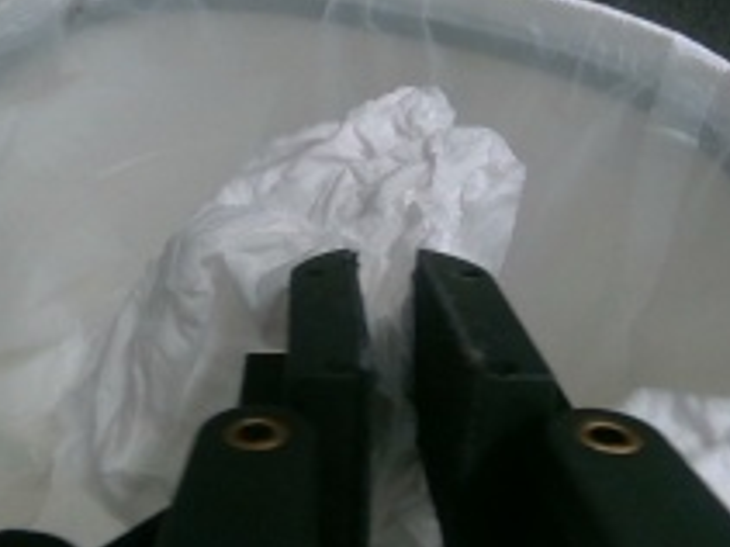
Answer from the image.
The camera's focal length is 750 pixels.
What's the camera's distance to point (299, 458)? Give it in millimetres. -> Depth: 66 millimetres.
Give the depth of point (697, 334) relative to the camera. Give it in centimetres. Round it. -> 19 centimetres.
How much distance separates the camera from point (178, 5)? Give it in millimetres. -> 186 millimetres.
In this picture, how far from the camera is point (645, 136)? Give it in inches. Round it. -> Around 7 inches.
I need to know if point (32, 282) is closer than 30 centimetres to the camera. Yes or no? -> Yes.
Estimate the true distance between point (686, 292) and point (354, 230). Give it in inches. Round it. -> They're about 4 inches apart.
